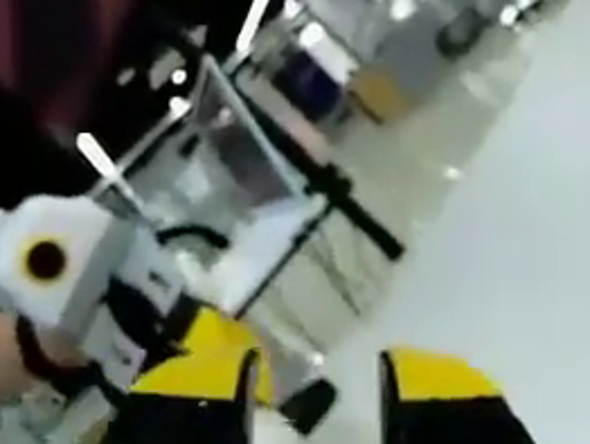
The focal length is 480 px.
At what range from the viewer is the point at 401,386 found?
95 millimetres

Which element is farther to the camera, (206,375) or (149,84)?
(149,84)

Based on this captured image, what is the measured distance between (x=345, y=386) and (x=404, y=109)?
15.213 ft

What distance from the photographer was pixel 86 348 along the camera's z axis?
252 mm

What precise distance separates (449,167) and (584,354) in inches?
122.51

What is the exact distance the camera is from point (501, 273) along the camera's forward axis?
0.456 m

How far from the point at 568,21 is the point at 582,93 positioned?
1.193 ft

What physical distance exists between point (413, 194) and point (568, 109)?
9.524ft

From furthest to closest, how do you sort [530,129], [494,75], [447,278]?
1. [494,75]
2. [530,129]
3. [447,278]

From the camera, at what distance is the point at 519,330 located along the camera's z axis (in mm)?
373

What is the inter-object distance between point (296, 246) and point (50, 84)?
55.5 centimetres

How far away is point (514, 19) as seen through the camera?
13.924 ft

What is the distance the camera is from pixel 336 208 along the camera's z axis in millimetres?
820

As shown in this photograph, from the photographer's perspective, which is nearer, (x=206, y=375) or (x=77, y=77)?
(x=206, y=375)

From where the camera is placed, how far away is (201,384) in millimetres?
95

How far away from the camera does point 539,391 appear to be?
30.3cm

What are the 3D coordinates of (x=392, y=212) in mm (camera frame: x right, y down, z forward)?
(721, -58, 3487)

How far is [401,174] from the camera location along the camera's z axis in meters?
3.989

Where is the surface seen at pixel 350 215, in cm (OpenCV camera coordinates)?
(9.5, -1.1, 82.5)

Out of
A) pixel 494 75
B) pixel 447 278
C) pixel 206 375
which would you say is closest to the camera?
pixel 206 375

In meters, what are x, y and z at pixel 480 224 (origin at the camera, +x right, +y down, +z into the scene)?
(0.231, 0.008, 0.568)

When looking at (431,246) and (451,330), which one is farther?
(431,246)

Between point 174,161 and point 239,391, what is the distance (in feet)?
18.797
